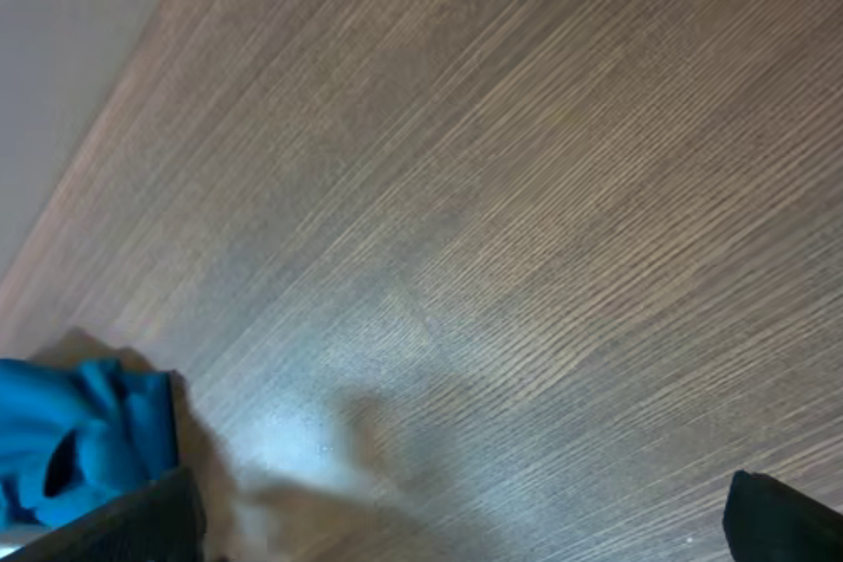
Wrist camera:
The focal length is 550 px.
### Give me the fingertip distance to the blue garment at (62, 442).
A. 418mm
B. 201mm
A.

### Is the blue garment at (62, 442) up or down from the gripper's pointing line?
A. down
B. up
A.

